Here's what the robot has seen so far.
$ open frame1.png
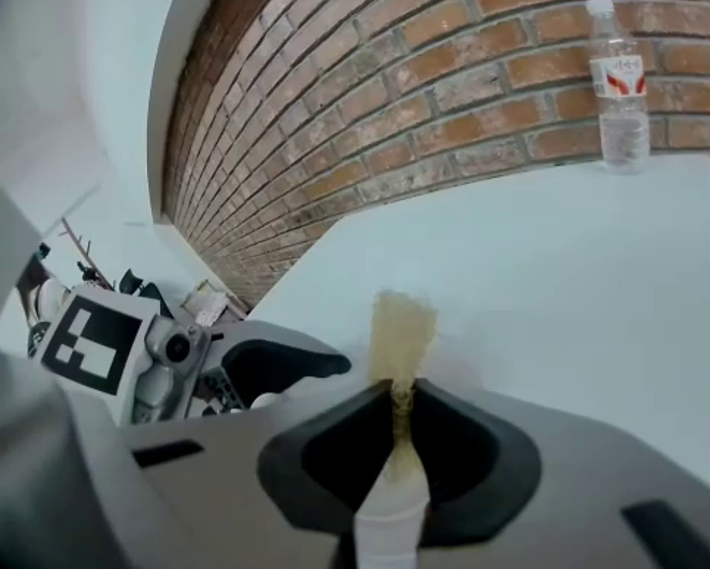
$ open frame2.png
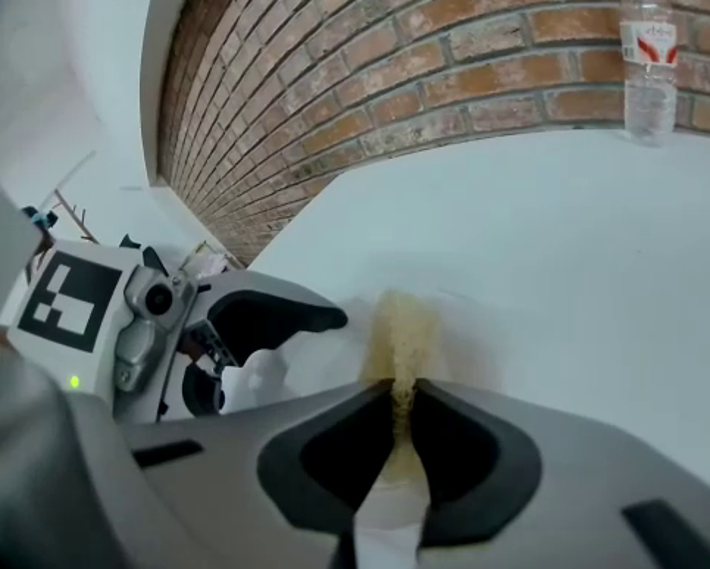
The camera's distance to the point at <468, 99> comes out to 25.7 cm.
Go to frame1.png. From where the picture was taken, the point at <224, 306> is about 190.7 cm away.
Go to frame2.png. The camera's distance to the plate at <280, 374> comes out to 19.8 cm.
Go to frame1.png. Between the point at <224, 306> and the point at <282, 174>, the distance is 168.7 cm.
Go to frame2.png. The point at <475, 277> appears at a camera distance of 15.0 cm.
